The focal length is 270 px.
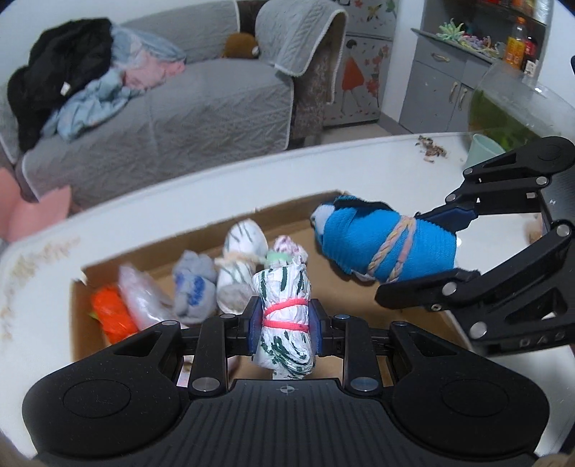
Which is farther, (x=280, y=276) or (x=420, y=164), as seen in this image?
(x=420, y=164)

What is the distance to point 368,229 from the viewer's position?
0.439 feet

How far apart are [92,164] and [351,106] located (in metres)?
1.303

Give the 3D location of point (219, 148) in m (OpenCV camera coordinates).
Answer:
(-0.260, -0.377, 0.984)

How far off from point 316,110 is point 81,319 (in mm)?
1159

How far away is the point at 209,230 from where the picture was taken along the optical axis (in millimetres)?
267

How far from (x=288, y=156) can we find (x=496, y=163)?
1.110ft

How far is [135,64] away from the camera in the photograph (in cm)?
82.4

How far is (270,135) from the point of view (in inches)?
41.00

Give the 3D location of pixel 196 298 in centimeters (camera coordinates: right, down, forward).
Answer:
(-7.8, 4.7, 22.2)

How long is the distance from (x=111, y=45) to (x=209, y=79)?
1.724 ft

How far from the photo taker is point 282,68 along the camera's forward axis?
2.774ft

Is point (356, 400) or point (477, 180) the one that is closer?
point (356, 400)

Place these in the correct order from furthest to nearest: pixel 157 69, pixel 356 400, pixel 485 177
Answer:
pixel 157 69
pixel 485 177
pixel 356 400

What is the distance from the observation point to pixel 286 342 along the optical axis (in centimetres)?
13.1

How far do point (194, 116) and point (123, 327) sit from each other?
85.2cm

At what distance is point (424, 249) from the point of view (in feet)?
0.397

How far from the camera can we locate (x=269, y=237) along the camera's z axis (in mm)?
298

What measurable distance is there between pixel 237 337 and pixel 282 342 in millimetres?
36

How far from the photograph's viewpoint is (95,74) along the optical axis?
0.666 meters

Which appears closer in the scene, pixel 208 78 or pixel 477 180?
pixel 477 180

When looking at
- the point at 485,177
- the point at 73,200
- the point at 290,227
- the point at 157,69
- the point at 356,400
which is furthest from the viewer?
the point at 157,69

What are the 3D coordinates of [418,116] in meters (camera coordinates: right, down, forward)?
(0.710, -0.691, 1.198)
